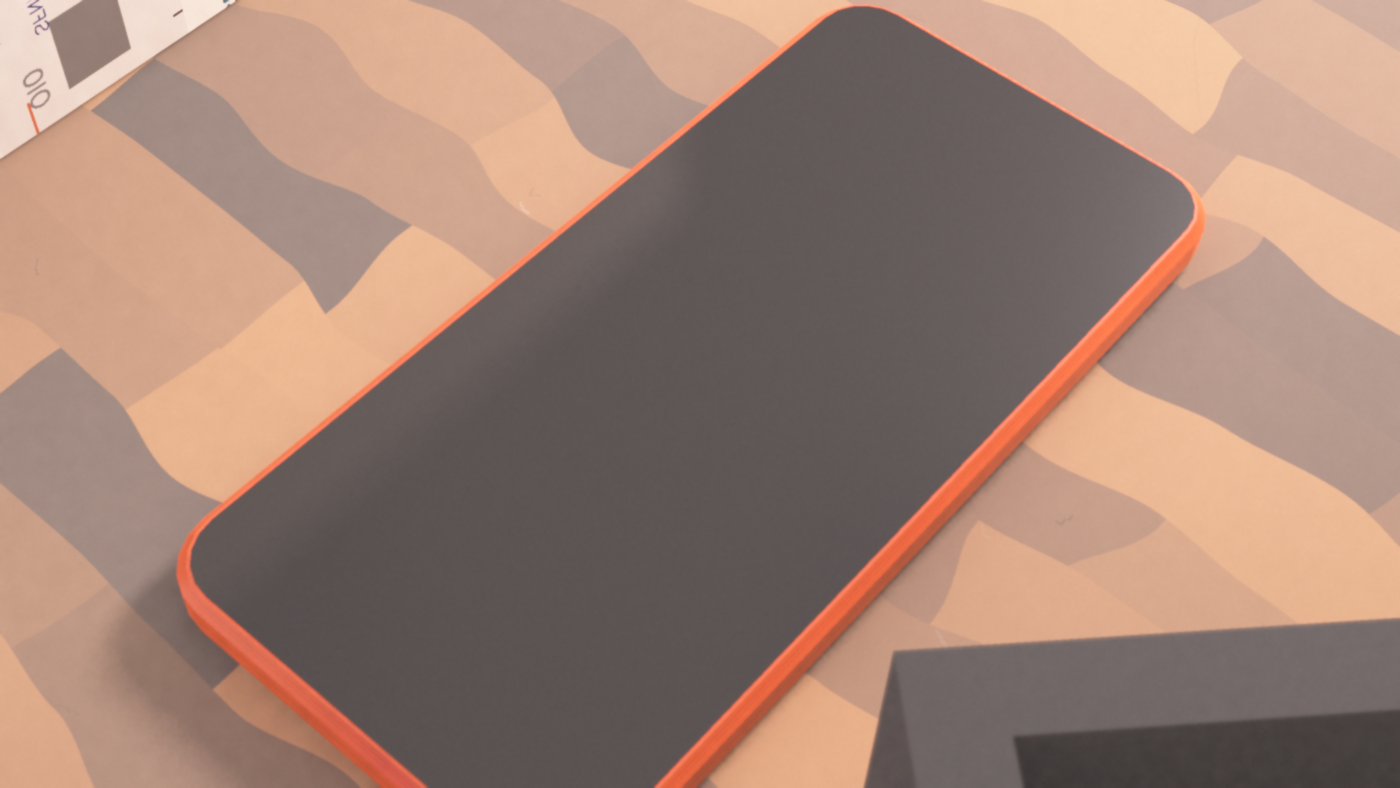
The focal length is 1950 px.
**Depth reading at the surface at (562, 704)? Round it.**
About 10in from the camera.

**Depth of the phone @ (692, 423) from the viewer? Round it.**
The phone @ (692, 423) sits about 11in away.

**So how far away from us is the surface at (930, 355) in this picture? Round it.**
That's 11in.

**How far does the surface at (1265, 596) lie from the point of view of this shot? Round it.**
Depth: 11in.

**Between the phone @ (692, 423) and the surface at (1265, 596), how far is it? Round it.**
Around 3in.

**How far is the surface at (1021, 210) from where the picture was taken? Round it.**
About 12in from the camera.

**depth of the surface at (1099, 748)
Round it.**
About 7in from the camera.

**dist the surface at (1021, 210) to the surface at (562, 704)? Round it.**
4in or so.

